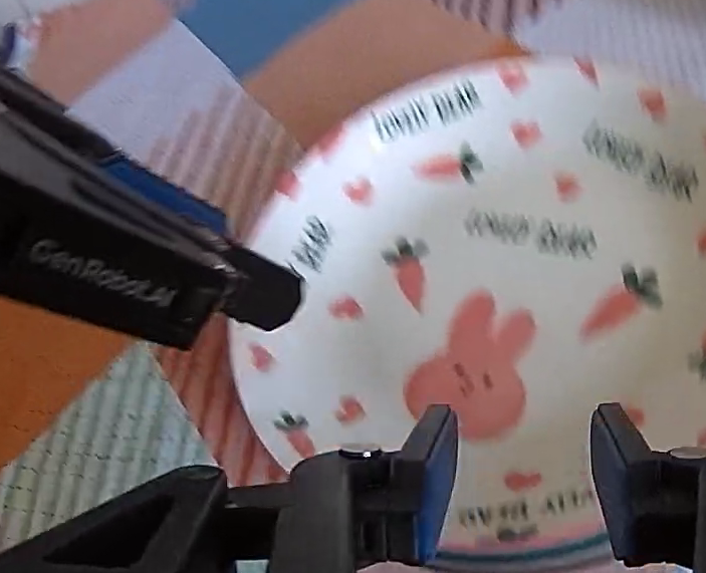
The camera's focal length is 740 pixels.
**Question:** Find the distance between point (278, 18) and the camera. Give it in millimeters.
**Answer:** Around 490 millimeters.

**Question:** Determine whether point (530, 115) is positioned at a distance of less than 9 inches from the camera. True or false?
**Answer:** False.

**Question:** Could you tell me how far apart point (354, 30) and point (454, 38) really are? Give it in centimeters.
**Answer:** Around 7.2 centimeters.

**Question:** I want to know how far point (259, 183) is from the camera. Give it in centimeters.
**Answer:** Around 39.4 centimeters.

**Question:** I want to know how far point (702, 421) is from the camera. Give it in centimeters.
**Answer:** Around 20.1 centimeters.

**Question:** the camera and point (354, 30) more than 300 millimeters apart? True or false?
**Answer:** True.

